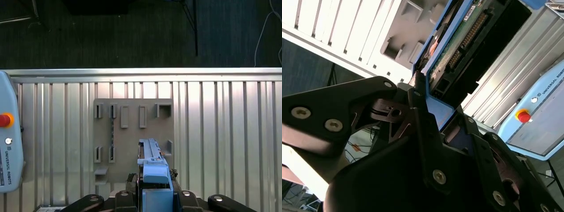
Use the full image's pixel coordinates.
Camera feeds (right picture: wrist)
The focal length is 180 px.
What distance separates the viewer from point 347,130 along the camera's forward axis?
0.070 meters

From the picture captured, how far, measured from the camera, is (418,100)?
0.109 meters

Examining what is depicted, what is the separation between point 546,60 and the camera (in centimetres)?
44.2

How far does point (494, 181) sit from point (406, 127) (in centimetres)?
4.9

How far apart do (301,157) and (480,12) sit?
121mm

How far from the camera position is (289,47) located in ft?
4.056

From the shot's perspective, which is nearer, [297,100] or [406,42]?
[297,100]

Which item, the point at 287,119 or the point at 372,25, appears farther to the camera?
the point at 372,25

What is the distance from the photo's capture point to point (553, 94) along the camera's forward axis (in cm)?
46.0

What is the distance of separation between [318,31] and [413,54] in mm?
231

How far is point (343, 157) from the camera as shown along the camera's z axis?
0.233 ft

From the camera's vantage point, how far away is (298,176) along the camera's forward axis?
69mm

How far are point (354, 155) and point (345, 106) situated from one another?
5.452ft

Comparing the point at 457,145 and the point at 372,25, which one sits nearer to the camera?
the point at 457,145

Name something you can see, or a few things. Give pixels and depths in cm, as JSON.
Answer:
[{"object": "disk", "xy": [458, 43], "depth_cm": 12.3}]

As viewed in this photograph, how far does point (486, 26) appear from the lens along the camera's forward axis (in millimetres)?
112

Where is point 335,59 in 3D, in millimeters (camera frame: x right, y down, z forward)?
(-224, -120, 445)

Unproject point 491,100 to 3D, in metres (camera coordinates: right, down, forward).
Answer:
(0.196, -0.014, 0.505)
